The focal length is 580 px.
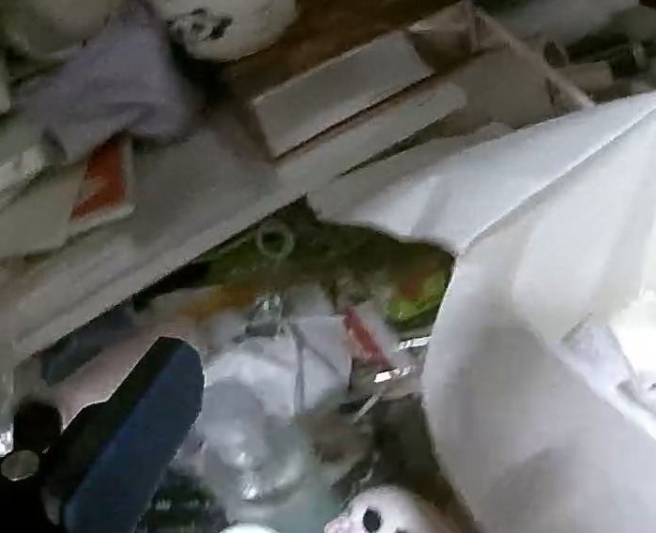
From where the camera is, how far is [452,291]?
194mm

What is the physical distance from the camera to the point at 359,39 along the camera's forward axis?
330 millimetres

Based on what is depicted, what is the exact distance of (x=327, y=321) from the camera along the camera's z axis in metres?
0.362

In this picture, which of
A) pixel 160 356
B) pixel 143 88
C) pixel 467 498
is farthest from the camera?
pixel 143 88

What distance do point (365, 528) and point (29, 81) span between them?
34.5cm

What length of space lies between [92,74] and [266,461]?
25.0 cm

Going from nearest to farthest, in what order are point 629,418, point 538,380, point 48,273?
point 629,418
point 538,380
point 48,273

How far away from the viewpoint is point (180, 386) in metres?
0.110

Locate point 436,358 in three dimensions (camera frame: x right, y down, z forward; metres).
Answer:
(0.038, 0.034, 0.203)

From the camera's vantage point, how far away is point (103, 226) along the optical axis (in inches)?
12.44

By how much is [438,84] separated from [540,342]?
238 millimetres

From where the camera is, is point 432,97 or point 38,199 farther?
point 432,97

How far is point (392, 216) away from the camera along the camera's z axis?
24.3cm

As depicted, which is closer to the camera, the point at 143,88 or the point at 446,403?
the point at 446,403

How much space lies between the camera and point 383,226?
0.801 feet

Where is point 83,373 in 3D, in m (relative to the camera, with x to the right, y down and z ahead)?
(-0.148, 0.067, 0.324)

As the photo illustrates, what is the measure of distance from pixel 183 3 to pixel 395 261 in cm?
21.3

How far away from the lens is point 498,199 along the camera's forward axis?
8.07 inches

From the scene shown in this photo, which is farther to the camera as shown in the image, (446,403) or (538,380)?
(446,403)

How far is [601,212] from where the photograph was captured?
0.235 meters

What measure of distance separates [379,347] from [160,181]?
0.548 ft

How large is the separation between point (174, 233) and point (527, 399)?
0.219 metres

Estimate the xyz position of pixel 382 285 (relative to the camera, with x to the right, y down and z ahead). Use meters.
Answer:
(0.035, 0.012, 0.371)
